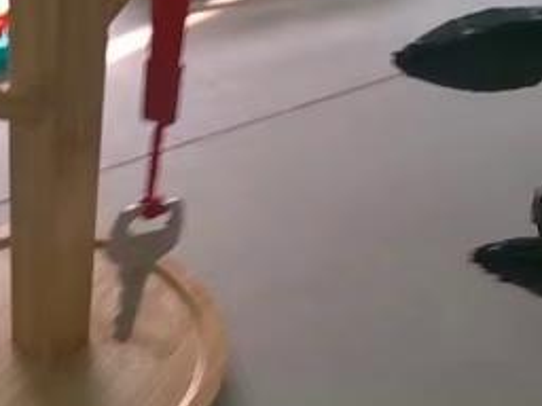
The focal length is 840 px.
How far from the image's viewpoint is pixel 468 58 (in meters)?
0.28

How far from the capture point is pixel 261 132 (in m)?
0.47

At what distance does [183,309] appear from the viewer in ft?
1.06

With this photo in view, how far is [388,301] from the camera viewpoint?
356 millimetres

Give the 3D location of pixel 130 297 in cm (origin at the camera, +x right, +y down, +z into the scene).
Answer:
(-5.4, 3.6, 31.8)

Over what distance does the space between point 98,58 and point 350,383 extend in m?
0.15

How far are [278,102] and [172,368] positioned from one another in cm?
23.7

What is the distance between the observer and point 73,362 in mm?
288

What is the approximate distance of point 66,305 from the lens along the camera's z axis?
28.7 cm

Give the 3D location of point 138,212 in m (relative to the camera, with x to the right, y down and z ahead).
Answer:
(-0.048, 0.003, 0.299)

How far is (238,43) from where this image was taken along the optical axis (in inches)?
21.89

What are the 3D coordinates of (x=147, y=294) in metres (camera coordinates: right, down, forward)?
(-0.049, 0.036, 0.327)

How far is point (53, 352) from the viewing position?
11.39 inches

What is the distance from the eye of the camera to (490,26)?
0.27 meters
